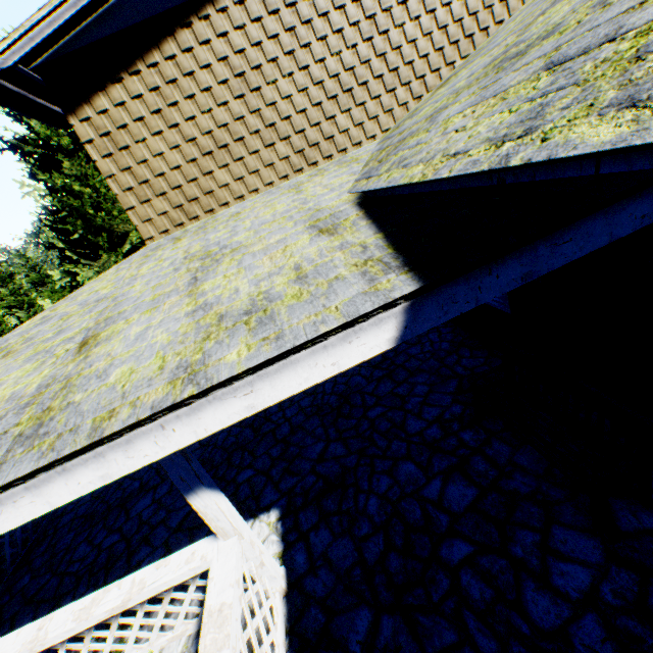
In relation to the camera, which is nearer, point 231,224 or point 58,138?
point 231,224

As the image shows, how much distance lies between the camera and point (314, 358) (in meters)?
2.16

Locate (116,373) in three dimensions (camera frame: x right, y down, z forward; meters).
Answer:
(-1.63, 0.37, 2.54)

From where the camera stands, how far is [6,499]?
2.08 m

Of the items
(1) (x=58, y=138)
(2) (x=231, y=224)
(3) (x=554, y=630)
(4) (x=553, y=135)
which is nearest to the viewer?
(4) (x=553, y=135)

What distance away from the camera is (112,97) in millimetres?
5465

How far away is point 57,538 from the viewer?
20.2ft

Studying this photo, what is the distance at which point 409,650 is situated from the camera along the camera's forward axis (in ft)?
9.39

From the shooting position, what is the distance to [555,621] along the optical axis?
8.73 feet

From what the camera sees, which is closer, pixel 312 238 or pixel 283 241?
pixel 312 238

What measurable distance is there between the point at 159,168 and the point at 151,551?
6.37 meters

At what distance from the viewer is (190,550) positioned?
3346mm

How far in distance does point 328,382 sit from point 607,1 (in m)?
6.28

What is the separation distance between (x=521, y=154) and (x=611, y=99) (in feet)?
1.06

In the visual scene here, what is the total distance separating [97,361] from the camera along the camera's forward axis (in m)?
2.85

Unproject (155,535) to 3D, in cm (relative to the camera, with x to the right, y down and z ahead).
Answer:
(-274, 335, 524)

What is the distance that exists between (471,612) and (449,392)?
9.77 feet

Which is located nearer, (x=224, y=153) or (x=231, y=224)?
(x=231, y=224)

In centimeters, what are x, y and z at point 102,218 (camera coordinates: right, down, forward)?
(-1061, -510, 1547)

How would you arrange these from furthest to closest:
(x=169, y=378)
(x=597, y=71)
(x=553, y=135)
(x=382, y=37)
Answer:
1. (x=382, y=37)
2. (x=169, y=378)
3. (x=597, y=71)
4. (x=553, y=135)

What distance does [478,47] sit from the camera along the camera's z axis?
624cm

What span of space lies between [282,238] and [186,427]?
2333 millimetres

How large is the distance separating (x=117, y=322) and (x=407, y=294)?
3051 millimetres
